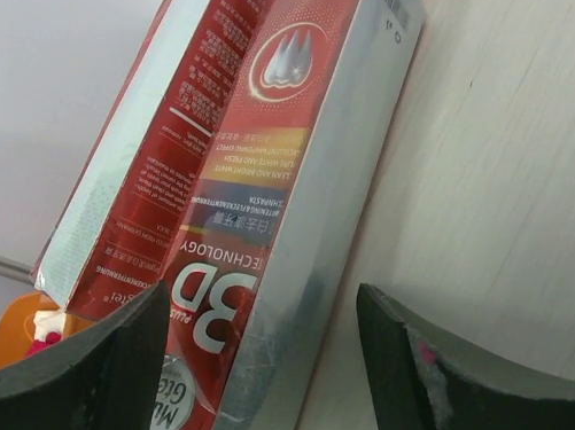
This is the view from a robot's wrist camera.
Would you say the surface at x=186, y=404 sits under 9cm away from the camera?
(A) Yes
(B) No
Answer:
(B)
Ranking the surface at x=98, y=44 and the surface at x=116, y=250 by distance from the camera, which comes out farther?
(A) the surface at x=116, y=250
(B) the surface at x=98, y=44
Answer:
(B)
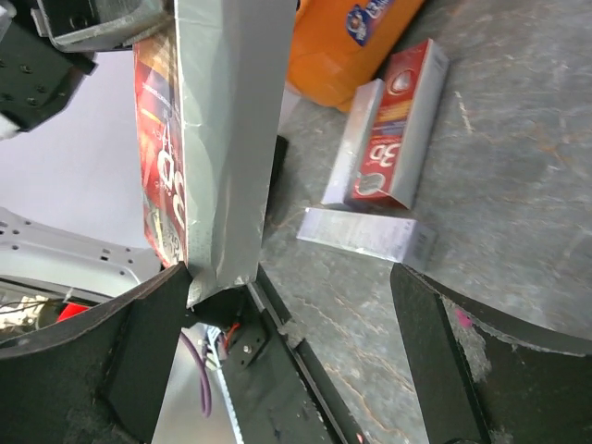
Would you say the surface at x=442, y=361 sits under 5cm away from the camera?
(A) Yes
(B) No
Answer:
(B)
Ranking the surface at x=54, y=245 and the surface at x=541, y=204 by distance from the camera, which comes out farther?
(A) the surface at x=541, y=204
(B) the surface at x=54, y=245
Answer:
(B)
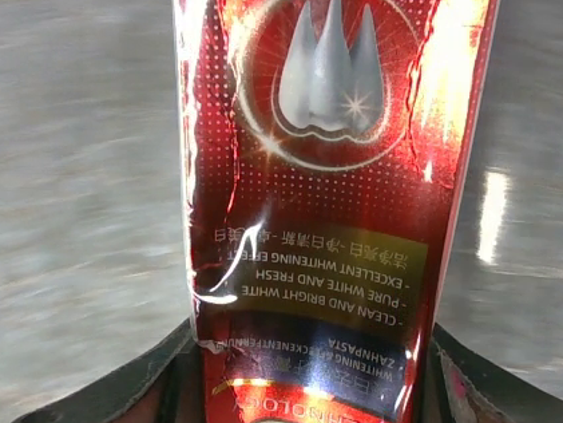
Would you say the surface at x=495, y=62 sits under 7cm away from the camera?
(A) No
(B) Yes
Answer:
(A)
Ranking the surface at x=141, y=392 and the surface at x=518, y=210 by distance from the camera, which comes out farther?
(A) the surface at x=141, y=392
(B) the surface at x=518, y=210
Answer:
(B)
